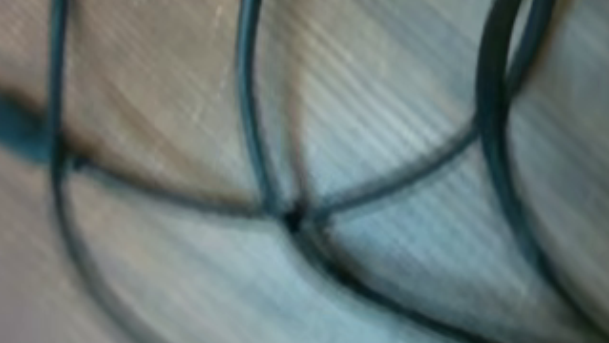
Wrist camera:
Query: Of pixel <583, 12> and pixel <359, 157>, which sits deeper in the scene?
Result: Pixel <359, 157>
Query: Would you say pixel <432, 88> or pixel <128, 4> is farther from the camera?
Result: Pixel <128, 4>
